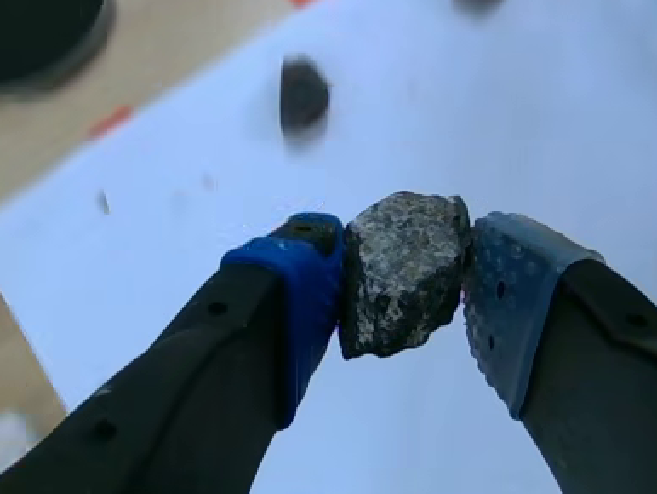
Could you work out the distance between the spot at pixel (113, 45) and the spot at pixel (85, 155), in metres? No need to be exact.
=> 0.05
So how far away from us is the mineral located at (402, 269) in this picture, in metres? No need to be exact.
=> 0.13
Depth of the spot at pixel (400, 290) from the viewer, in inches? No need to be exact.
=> 5
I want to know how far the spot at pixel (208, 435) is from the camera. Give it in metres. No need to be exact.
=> 0.09
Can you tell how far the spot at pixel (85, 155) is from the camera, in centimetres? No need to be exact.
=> 26
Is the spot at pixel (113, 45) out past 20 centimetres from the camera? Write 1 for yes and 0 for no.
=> 1
